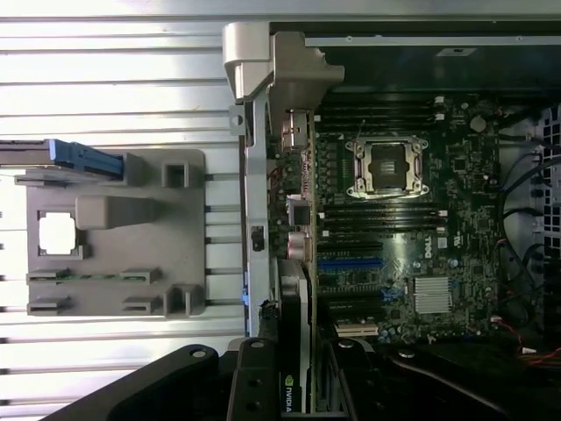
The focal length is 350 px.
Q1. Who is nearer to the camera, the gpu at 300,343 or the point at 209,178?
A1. gpu at 300,343

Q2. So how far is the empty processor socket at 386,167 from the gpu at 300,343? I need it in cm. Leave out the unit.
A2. 33.0

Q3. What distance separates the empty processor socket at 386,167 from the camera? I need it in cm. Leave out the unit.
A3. 42.1

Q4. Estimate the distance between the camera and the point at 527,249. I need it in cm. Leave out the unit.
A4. 44.4

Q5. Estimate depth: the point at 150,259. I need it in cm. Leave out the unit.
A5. 43.2

